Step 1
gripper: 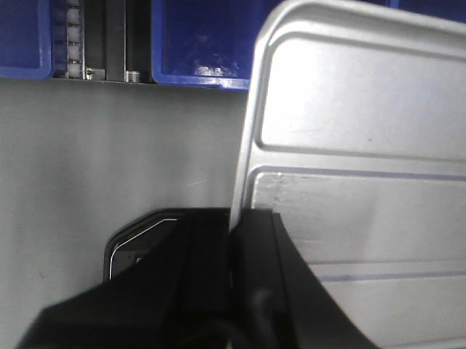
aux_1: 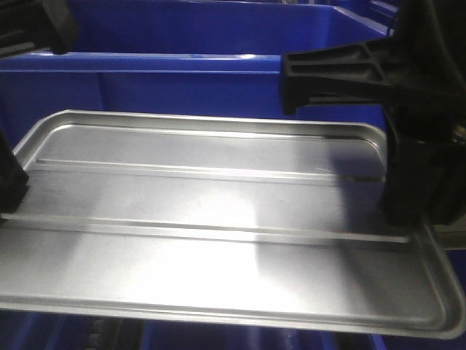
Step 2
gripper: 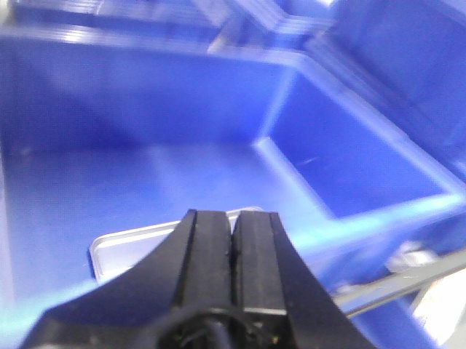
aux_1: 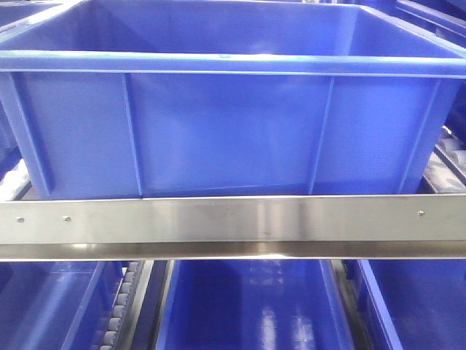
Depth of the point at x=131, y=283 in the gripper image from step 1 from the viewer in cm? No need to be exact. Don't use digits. eight centimetres
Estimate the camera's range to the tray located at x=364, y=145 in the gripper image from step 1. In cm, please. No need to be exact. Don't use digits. fifteen centimetres
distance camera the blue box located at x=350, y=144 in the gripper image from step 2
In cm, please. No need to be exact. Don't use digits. fifty-four centimetres
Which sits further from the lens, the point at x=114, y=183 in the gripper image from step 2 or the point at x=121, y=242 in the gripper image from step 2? the point at x=114, y=183 in the gripper image from step 2
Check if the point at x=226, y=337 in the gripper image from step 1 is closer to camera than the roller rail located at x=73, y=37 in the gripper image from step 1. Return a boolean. true
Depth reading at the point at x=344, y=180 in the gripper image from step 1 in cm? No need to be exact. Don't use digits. fifteen centimetres
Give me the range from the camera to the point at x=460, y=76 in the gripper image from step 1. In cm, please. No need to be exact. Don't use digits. sixteen centimetres
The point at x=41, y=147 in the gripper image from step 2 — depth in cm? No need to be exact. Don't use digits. forty-eight centimetres
